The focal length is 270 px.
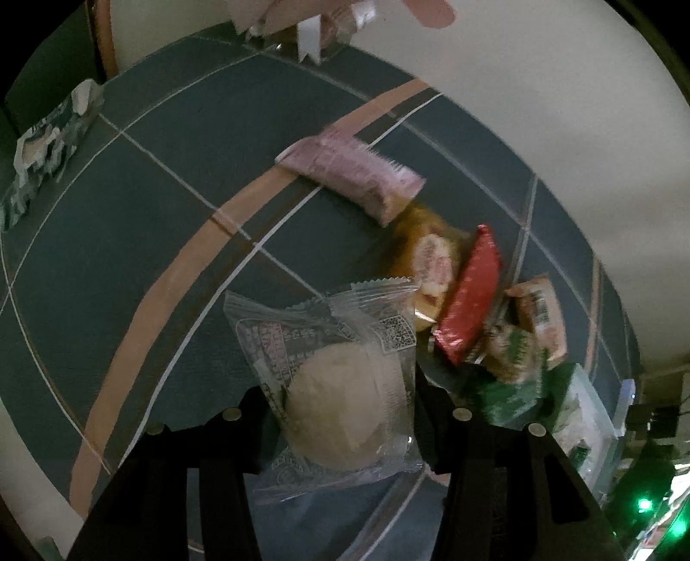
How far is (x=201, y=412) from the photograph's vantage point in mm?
143

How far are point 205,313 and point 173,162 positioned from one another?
0.146 meters

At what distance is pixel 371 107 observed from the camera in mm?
252

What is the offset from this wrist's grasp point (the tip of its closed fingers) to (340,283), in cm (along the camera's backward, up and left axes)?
(-5.8, 4.4, 0.2)

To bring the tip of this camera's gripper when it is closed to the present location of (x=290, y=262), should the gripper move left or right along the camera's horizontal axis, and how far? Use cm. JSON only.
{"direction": "left", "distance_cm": 3.8}

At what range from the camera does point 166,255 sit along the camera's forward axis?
0.527 ft

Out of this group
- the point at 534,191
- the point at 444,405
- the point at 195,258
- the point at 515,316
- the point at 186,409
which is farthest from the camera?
the point at 534,191

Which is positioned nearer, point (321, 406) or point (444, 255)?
point (321, 406)

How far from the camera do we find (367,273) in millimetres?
196

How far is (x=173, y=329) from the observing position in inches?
5.94

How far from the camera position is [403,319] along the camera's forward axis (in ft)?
0.355

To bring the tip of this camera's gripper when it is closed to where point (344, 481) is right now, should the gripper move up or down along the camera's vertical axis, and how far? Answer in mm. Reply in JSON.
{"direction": "down", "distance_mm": 43}

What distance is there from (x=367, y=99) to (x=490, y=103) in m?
0.206

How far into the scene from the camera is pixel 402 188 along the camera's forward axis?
0.627 ft

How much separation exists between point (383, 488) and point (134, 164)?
13.84 inches

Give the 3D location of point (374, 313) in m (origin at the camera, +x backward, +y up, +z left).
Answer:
(-0.106, -0.007, -0.012)

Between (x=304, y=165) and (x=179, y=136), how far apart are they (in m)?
0.140

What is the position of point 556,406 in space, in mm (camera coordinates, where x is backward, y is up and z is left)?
(-192, -115, -222)

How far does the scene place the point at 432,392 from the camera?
0.302 feet

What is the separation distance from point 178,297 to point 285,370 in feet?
0.380

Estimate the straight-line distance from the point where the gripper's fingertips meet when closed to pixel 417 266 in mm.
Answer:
75

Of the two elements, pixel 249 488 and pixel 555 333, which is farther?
pixel 555 333

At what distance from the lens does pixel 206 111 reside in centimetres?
19.9

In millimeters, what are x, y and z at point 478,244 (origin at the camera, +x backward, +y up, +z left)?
(-194, 42, -110)

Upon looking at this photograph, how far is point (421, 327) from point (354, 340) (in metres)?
0.081

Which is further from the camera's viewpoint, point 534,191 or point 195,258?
point 534,191

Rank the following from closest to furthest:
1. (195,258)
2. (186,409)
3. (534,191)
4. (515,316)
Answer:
1. (186,409)
2. (195,258)
3. (515,316)
4. (534,191)
